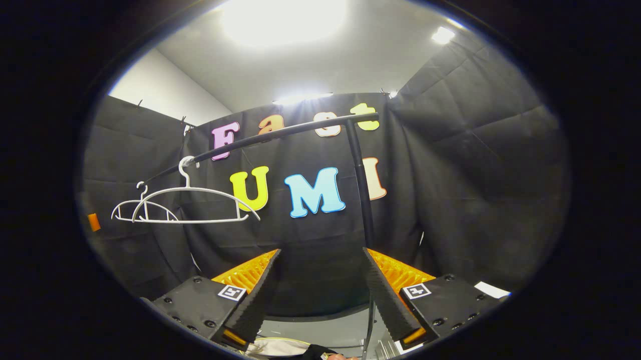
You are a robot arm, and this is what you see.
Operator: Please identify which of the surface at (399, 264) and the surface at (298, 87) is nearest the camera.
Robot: surface at (399, 264)
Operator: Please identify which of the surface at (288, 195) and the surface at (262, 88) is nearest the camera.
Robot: surface at (288, 195)
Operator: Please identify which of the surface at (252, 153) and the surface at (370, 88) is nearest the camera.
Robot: surface at (252, 153)
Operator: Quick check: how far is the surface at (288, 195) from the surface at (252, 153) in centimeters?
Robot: 45.7
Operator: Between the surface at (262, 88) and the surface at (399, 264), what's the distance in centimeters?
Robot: 332.0
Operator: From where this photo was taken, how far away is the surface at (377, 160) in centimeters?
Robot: 99.1
